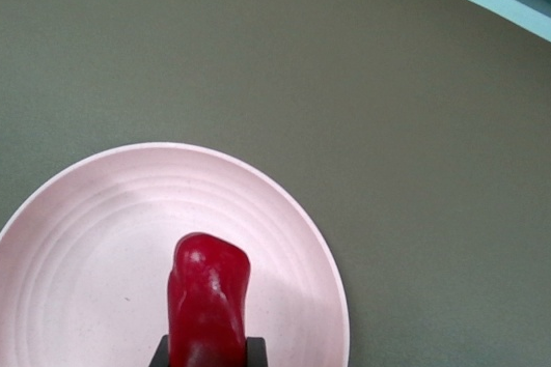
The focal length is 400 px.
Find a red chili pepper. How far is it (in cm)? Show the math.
Location: (208, 282)
Edge pixels: (170, 350), (245, 352)
Size in pixels = √((245 - 170)² + (352 - 350)²) = 75 px
Physical size ≈ 2.5 cm
Depth = focal length × physical size / size in pixels = 400 × 2.5 / 75 = 13.3 cm
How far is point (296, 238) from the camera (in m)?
0.21
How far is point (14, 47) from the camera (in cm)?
25.9
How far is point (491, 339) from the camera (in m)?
0.22
